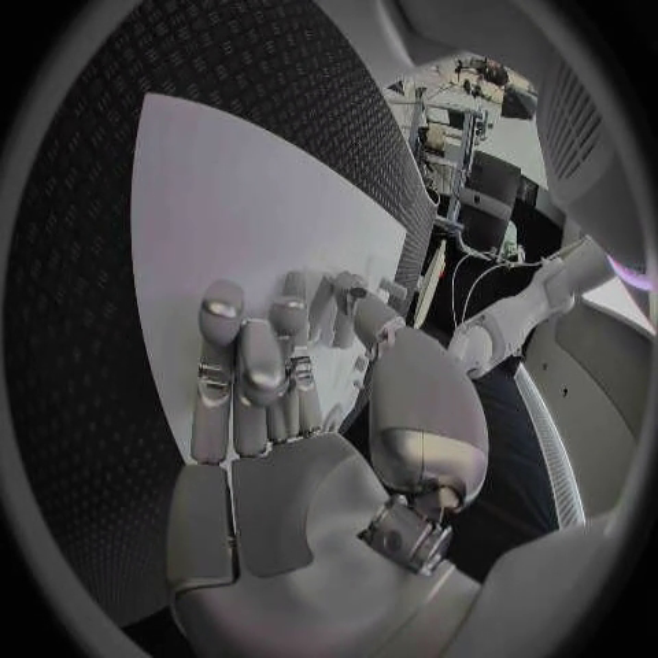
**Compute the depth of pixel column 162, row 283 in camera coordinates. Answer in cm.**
roughly 6.5 cm

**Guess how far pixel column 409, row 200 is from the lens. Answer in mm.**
roughly 287 mm

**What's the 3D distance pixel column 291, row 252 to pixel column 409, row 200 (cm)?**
roughly 28.4 cm

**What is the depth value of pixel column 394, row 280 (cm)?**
roughly 36.2 cm

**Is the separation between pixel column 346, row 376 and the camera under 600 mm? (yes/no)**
yes

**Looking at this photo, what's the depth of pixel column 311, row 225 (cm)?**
roughly 12.7 cm

